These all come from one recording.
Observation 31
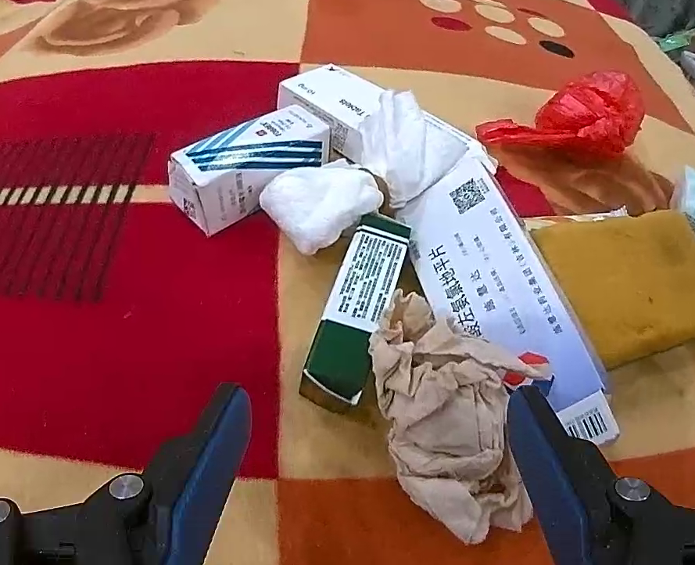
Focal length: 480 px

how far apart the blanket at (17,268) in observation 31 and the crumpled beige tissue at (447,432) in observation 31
19.6 cm

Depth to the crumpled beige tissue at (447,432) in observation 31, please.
13.4 cm

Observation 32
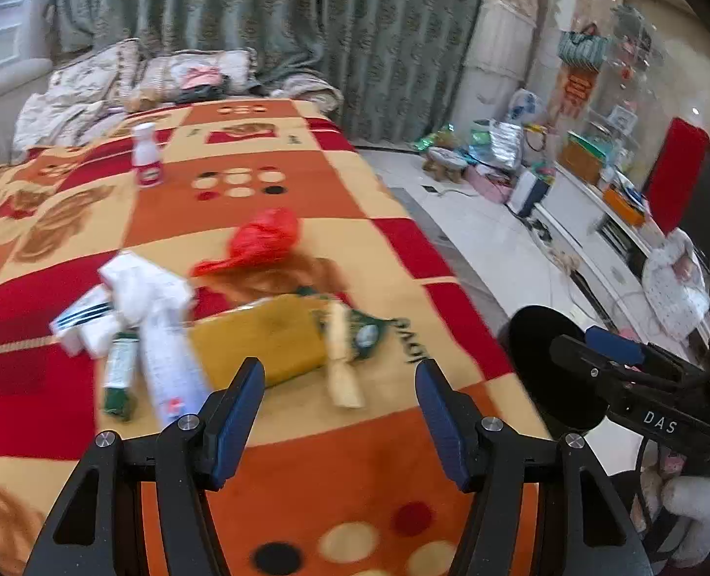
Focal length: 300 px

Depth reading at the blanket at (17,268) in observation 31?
18.5 cm

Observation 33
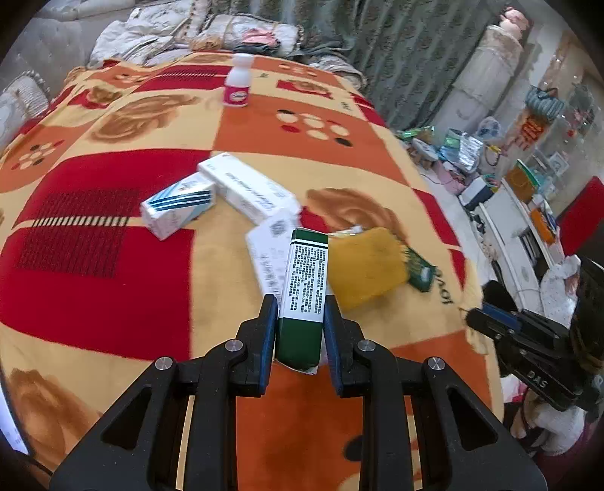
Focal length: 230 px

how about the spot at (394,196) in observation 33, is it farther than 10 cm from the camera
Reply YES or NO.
YES

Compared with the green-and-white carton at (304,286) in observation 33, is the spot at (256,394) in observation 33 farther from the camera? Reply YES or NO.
NO

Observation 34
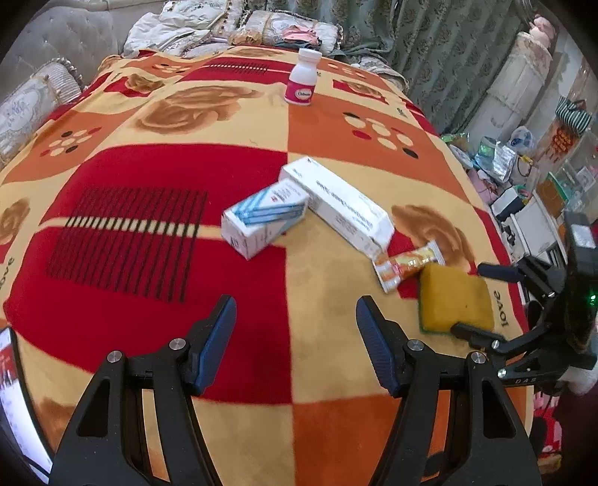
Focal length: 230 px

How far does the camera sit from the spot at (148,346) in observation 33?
13.7 cm

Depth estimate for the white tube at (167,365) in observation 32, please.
18.4 cm

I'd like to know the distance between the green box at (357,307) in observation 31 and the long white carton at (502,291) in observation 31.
5.3 cm

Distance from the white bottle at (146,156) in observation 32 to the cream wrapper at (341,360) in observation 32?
43.2 cm

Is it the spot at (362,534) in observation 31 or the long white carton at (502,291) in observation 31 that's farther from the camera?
the long white carton at (502,291) in observation 31

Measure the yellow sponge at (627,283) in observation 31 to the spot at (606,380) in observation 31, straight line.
5.0 cm

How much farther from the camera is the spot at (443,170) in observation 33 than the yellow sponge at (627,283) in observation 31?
146.6 cm

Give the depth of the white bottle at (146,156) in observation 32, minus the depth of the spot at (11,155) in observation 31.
13.3 cm

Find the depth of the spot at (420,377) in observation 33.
6.2 cm

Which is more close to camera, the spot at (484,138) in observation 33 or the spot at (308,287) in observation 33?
the spot at (308,287) in observation 33

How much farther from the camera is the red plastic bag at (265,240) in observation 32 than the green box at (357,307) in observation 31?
11.9 cm

